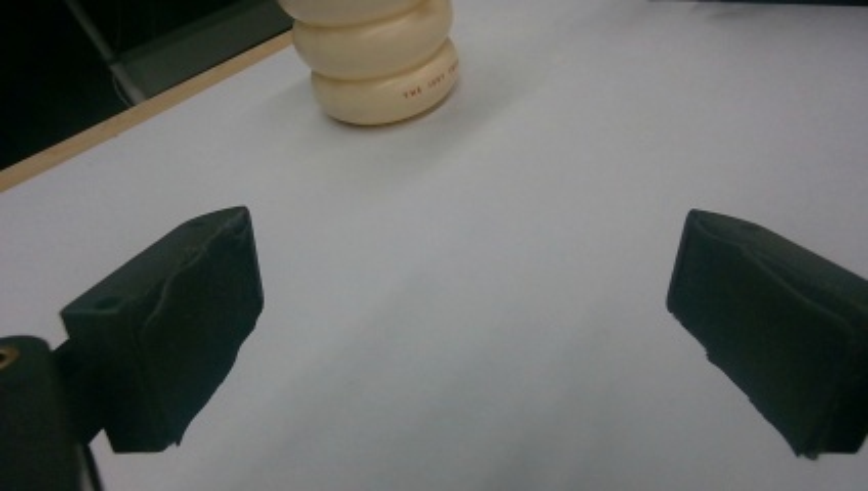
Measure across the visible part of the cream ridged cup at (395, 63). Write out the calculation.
Real span ≈ 9.5 cm
Edge pixels: (306, 63), (457, 63)
Span in pixels = 457 - 306 = 151 px
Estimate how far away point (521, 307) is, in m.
0.180
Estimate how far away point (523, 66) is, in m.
0.320
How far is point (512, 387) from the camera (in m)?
0.157
